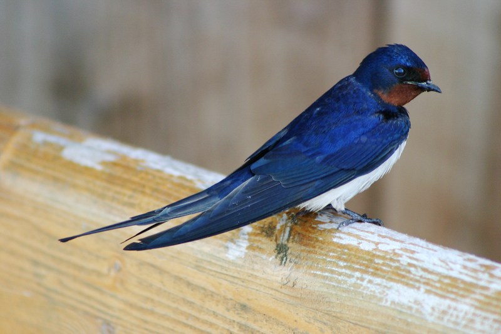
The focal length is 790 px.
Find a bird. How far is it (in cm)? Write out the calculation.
Location: (307, 156)
Edge pixels: (62, 241), (432, 81)
Size in pixels = √((432 - 62)² + (241 - 81)²) = 403 px
Actual size ≈ 16.3 cm
Depth = focal length × actual size / size in pixels = 790 × 16.3 / 403 = 32.0 cm
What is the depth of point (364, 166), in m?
0.32
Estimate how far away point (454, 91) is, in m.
0.43
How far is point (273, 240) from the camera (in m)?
0.27
